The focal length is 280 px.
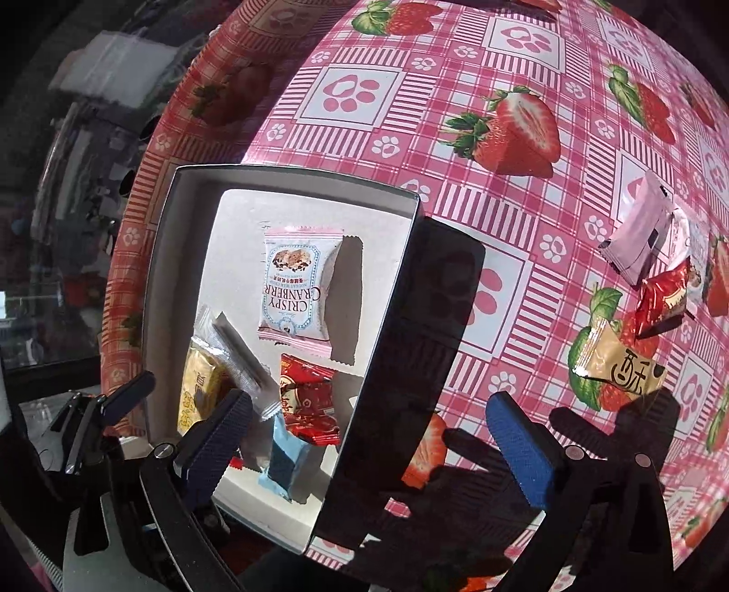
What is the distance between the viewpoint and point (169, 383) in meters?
0.219

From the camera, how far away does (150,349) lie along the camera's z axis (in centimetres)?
20.3

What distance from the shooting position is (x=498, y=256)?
15.9cm

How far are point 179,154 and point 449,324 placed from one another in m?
0.266

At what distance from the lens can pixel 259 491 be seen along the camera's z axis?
0.210 meters

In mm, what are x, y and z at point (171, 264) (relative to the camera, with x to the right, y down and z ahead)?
(-170, -38, 202)

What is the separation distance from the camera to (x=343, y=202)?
0.171 metres

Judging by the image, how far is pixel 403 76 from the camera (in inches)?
6.27

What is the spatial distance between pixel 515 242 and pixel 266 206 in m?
0.169

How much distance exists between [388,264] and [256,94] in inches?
7.70

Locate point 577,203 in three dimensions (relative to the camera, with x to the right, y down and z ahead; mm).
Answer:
(145, -72, 144)

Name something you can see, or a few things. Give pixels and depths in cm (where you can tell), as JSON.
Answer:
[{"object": "tan wrapped pastry", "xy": [619, 364]}, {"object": "red foil sweet", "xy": [660, 296]}, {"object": "pink strawberry-print oilcloth counter", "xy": [455, 68]}, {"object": "box", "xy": [291, 176], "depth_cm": 15.2}, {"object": "pale pink glossy pouch", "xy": [638, 232]}]

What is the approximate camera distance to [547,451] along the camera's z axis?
6.1cm

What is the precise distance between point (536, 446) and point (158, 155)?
0.311 meters

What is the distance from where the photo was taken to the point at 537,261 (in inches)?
6.09
